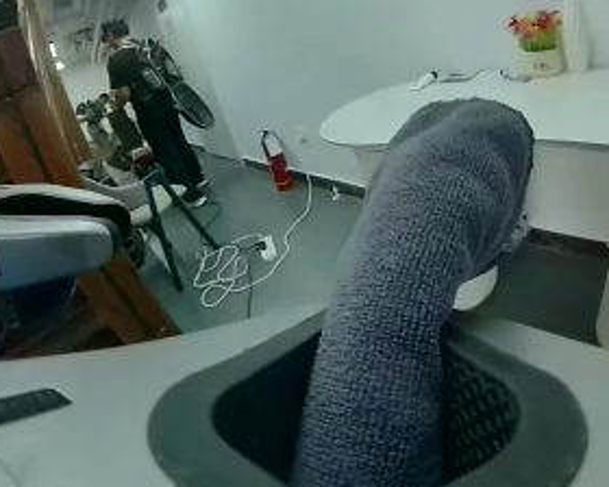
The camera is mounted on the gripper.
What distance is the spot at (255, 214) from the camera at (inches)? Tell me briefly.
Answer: The camera sees the spot at (255, 214) at a depth of 95.2 in.
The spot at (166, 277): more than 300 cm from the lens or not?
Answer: no
